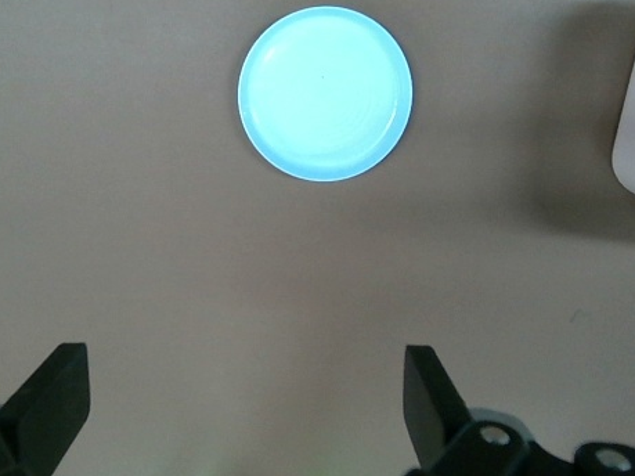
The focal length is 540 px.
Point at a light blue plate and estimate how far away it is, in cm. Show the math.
Location: (325, 90)
Edges: (238, 94), (411, 94)
Span in the image = 411 - 238 = 173 px
Physical span ≈ 18.5 cm
Distance from the camera = focal length · physical span / span in the image = 540 · 18.5 / 173 = 57.7 cm
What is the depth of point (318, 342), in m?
0.650
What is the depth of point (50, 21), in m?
0.589
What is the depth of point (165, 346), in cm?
66.1
